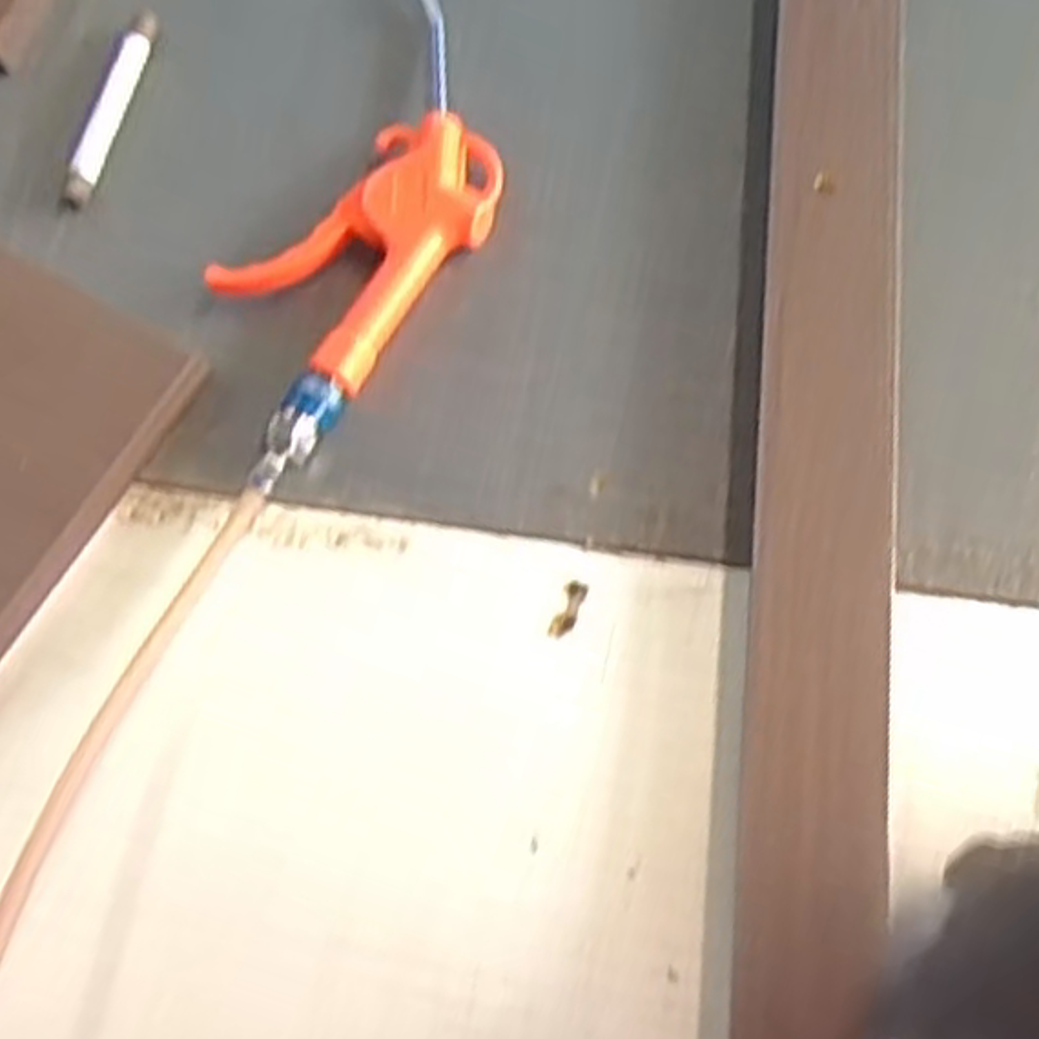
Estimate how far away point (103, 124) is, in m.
0.57
